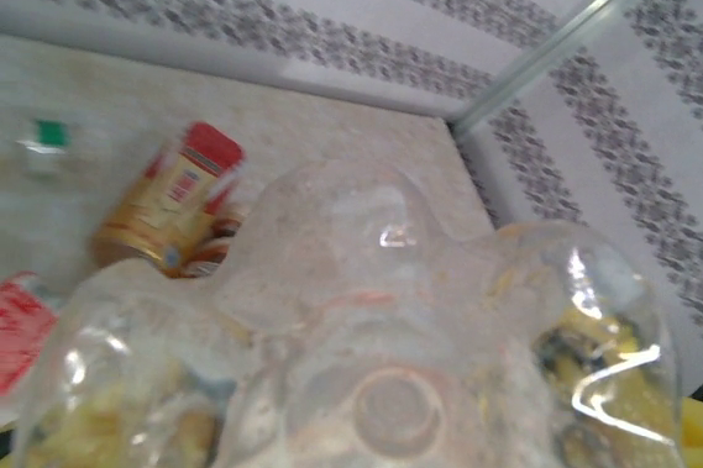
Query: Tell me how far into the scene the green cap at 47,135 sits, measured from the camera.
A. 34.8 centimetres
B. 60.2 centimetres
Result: A. 34.8 centimetres
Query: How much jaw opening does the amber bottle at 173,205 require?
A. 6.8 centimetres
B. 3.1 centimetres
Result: A. 6.8 centimetres
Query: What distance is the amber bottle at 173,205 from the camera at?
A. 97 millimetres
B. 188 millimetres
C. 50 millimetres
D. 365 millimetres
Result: D. 365 millimetres
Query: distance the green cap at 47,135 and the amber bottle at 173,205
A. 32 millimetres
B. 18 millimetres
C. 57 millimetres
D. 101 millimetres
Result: D. 101 millimetres
